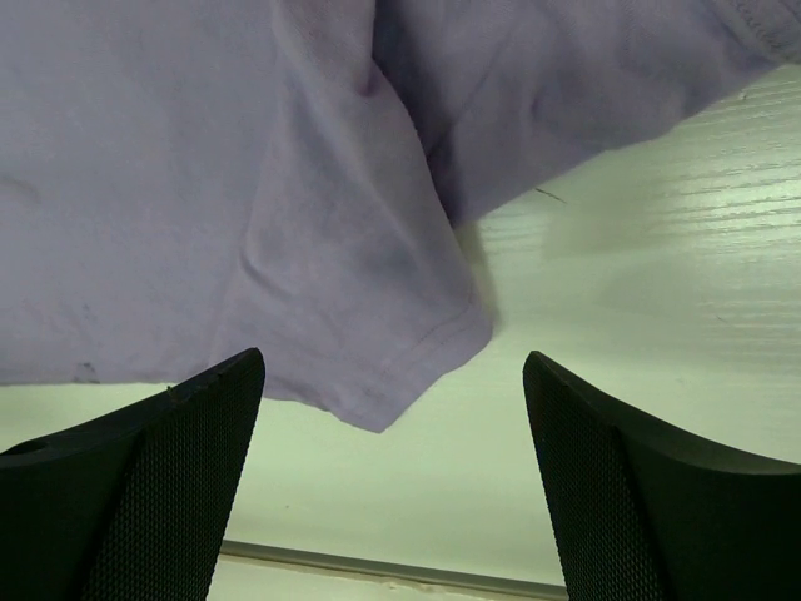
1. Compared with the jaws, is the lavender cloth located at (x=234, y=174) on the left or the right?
left
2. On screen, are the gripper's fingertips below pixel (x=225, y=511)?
no
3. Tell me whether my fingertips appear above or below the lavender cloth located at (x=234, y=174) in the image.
below
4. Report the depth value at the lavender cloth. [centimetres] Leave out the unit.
18.1
